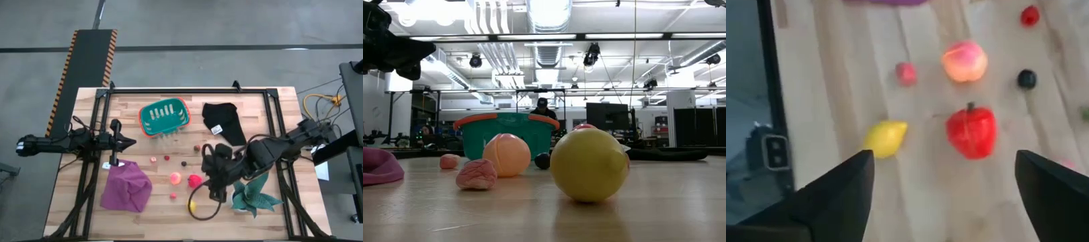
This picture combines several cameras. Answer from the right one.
Prompt: Please estimate how far the yellow lemon near (x=886, y=139) lies ahead of the gripper tips along its pointing axis.
Response: 21.3cm

Prompt: how far forward must the claw go to be level with the dark berry near (x=1025, y=78)
Response: 25.0cm

Prompt: L/R offset to the dark berry near (x=1025, y=78) from the tips?
Response: 11.2cm to the right

Prompt: Does the direction the gripper faces take it within 4cm of the red pepper near (x=971, y=130)? (Y/N)
Response: N

Prompt: How far does the TCP still need to travel forward to reach the level of the red pepper near (x=971, y=130)?
Response: 19.8cm

